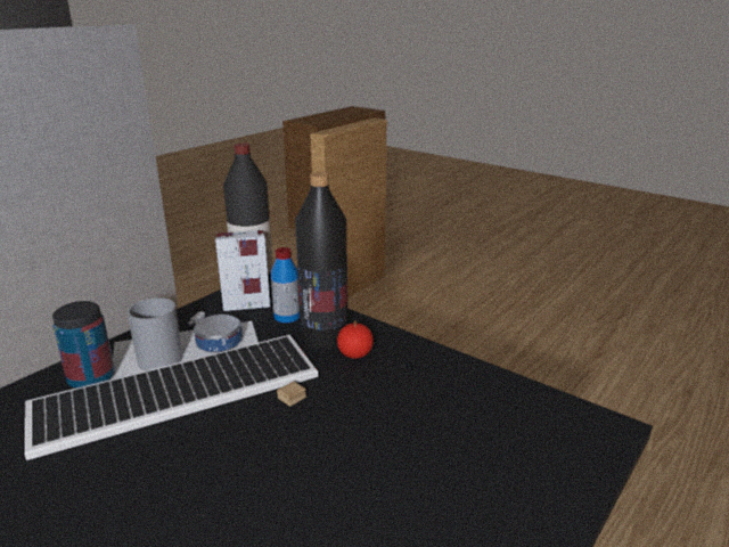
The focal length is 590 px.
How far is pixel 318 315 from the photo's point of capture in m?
1.04

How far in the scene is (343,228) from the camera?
995 millimetres

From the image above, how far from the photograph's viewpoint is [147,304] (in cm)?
102.4

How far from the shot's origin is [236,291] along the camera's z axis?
3.886 ft

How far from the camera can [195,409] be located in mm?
905

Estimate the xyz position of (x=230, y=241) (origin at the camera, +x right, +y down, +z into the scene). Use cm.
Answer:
(-25.8, -6.2, 113.8)

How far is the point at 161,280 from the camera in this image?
159.5cm

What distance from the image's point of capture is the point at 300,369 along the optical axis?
0.99 m

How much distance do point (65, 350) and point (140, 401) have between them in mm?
147

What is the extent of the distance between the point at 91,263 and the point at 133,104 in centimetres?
39.4

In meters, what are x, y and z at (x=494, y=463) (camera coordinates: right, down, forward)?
(0.178, 0.259, 0.811)

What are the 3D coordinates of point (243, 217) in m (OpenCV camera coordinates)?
(-0.244, -0.113, 1.188)

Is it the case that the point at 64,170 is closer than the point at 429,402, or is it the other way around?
the point at 429,402

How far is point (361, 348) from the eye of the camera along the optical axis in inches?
39.91

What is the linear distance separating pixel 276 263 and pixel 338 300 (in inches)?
6.31

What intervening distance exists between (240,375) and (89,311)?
0.842 feet

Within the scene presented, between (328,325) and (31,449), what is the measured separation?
0.48 meters

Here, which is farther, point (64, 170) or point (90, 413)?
point (64, 170)

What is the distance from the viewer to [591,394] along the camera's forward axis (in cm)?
241.9

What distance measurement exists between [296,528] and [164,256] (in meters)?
1.04
